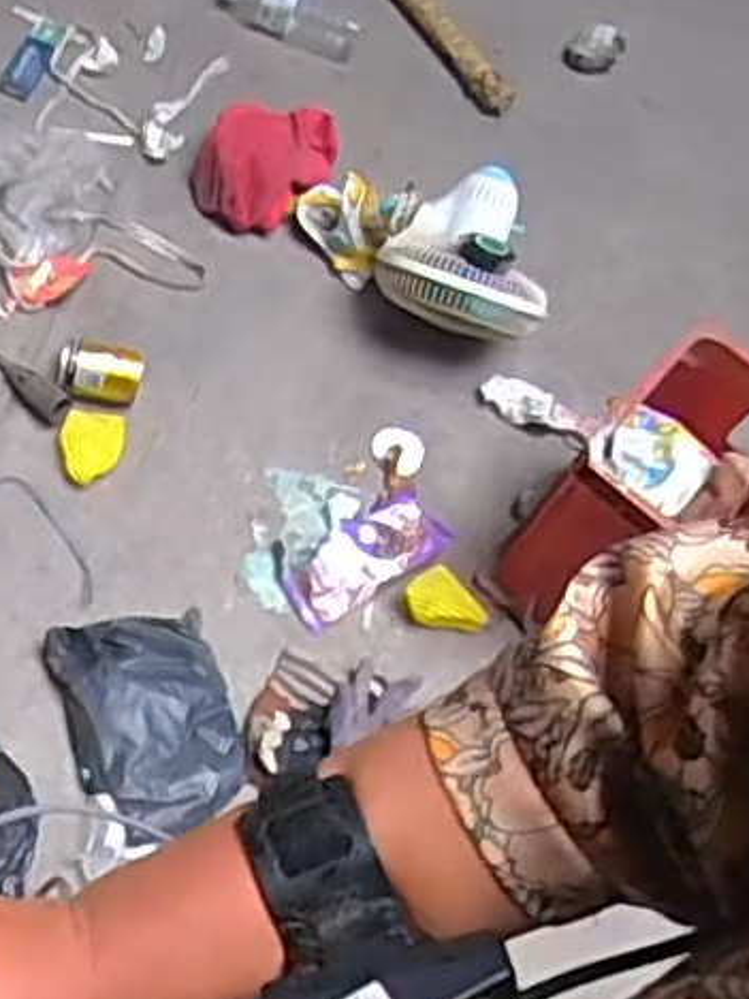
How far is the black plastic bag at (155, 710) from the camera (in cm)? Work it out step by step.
Endpoints: (112, 618), (177, 836)
Real size ≈ 23.0 cm
Size in pixels = √((177 - 112)² + (836 - 618)²) = 227 px
Focal length ≈ 1210 px
Depth = focal length × real size / size in pixels = 1210 × 23.0 / 227 = 122.6 cm
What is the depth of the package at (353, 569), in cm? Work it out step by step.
Endpoints: (291, 609), (431, 516)
Real size ≈ 19.1 cm
Size in pixels = √((431 - 291)² + (609 - 516)²) = 168 px
Depth = focal length × real size / size in pixels = 1210 × 19.1 / 168 = 137.6 cm
